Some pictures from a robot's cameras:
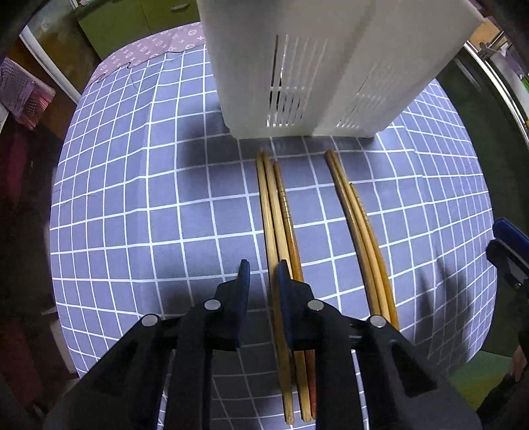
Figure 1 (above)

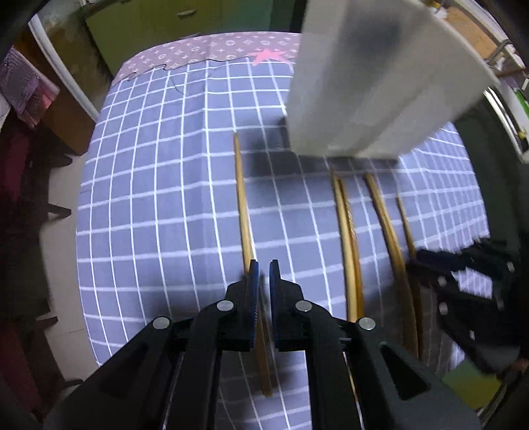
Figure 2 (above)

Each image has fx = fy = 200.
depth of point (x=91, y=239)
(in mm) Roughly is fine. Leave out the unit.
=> 144
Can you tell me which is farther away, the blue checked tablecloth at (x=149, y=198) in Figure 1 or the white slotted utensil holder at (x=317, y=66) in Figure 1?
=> blue checked tablecloth
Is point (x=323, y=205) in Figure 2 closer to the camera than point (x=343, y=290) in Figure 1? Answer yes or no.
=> no
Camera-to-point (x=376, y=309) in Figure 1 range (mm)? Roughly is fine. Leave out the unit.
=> 131
